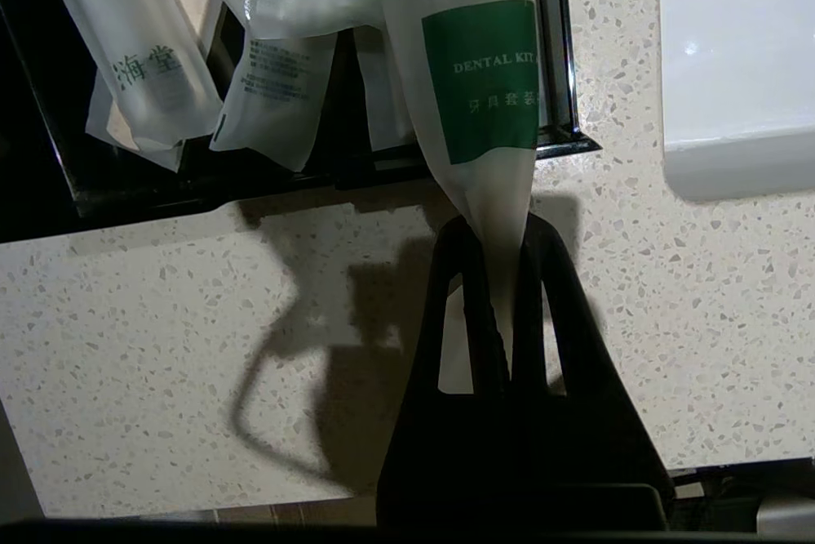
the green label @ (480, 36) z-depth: 10.1 cm
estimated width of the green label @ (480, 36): 2.1 cm
